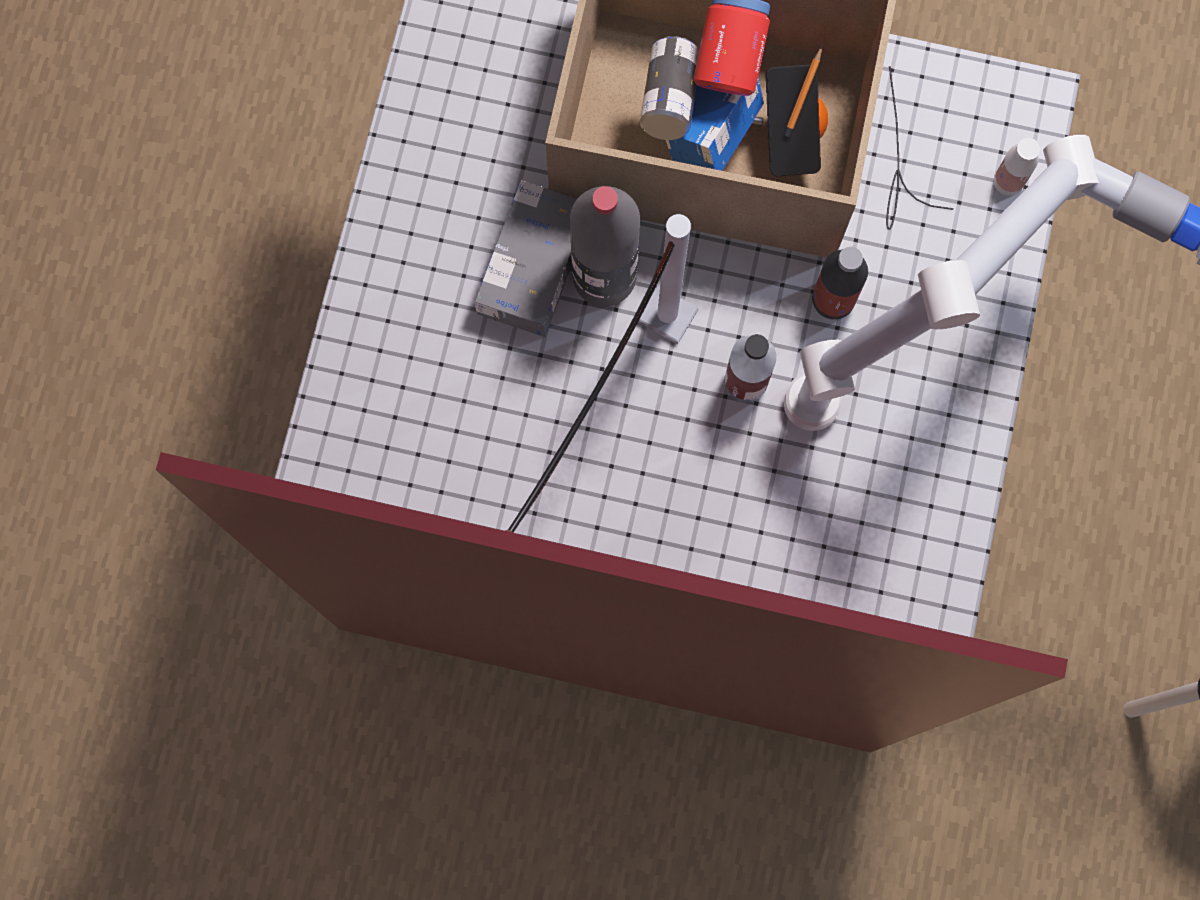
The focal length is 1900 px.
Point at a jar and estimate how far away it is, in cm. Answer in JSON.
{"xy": [732, 46], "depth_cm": 240.3}
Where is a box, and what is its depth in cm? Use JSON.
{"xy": [529, 261], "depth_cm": 253.5}
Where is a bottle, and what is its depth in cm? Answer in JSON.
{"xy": [840, 283], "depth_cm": 244.5}
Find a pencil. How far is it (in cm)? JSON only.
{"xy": [803, 94], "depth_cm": 251.4}
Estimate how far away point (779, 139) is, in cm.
254.4
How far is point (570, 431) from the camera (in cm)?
230.9
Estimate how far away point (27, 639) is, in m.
3.39
